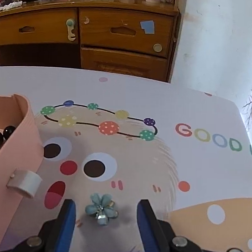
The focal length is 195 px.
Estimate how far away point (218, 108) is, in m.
0.226
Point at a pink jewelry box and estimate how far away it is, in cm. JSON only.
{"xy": [1, 190], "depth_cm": 11.3}
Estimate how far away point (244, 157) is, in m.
0.172
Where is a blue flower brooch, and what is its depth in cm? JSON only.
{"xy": [102, 209], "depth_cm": 12.8}
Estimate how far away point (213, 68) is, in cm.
27.5
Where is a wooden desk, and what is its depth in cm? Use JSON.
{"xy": [73, 31], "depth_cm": 62.0}
